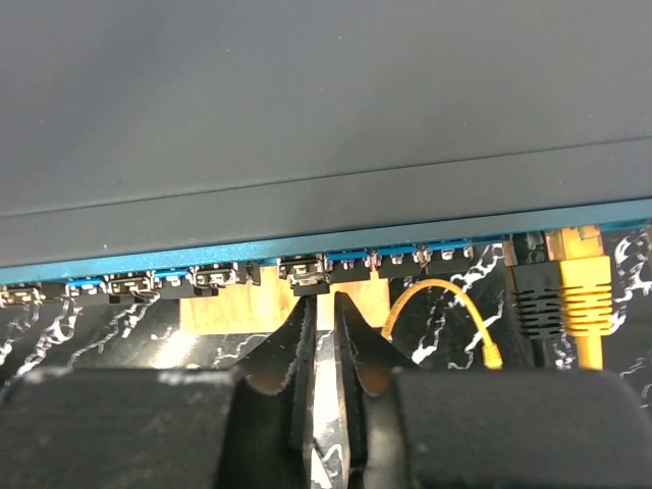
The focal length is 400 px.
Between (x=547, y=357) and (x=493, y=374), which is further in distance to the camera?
(x=547, y=357)

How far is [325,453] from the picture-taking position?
0.409 metres

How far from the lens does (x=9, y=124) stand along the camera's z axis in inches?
5.01

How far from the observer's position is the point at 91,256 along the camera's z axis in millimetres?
118

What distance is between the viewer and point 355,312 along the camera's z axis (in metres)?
0.119

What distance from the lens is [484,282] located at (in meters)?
0.417

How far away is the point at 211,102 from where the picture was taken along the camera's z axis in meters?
0.120

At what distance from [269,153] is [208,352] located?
365 millimetres

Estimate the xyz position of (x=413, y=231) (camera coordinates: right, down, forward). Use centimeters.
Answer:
(2.2, -0.5, 10.8)

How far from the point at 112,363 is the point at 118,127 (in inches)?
15.68

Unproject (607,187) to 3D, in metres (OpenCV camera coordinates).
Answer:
(0.073, -0.016, 0.103)

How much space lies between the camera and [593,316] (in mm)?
112

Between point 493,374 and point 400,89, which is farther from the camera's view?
point 400,89

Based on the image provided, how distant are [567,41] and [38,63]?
0.163 metres

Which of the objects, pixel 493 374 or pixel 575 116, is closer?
pixel 493 374

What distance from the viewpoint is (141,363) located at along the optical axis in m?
0.437

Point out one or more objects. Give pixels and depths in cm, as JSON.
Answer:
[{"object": "yellow connector", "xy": [578, 290], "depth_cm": 11.3}]

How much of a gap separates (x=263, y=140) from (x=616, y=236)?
0.434m
